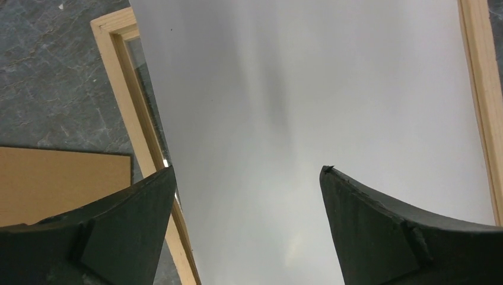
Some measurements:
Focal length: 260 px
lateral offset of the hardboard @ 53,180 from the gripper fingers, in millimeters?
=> left: 203
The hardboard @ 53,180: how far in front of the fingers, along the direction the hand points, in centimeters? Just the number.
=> 5.5
